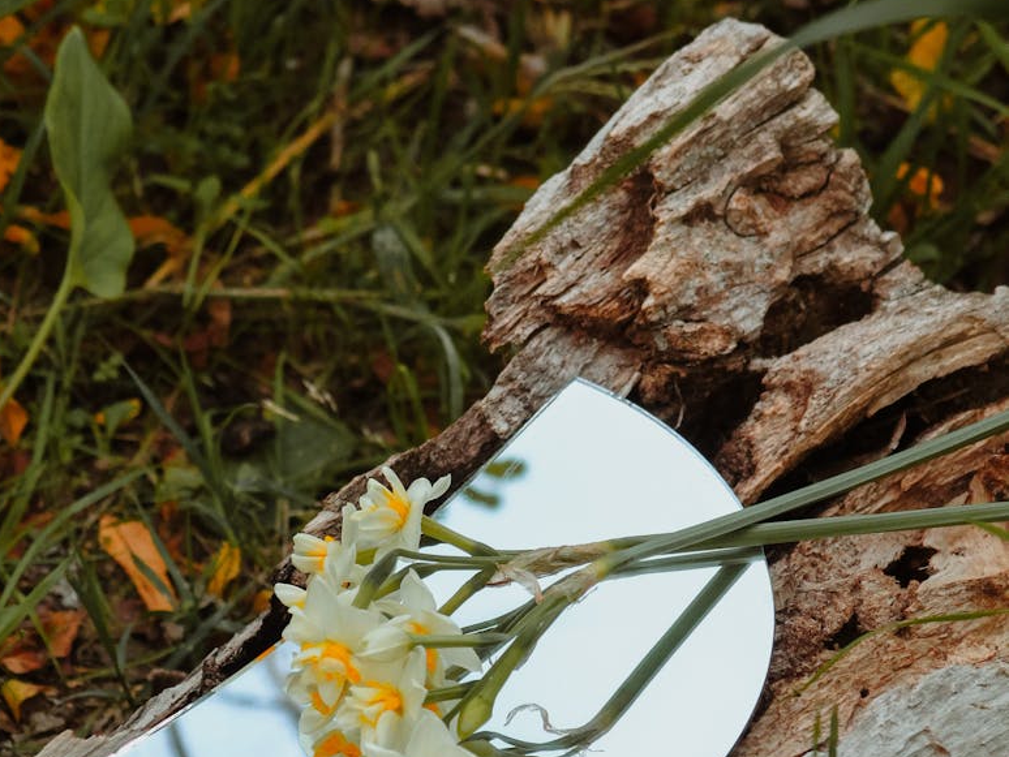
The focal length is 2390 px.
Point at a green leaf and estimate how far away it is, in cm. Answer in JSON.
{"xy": [89, 163], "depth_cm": 86.5}
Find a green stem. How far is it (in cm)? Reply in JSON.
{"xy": [8, 386], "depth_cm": 87.9}
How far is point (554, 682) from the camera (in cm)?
69.5
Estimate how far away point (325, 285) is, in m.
0.95
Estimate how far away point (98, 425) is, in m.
0.90
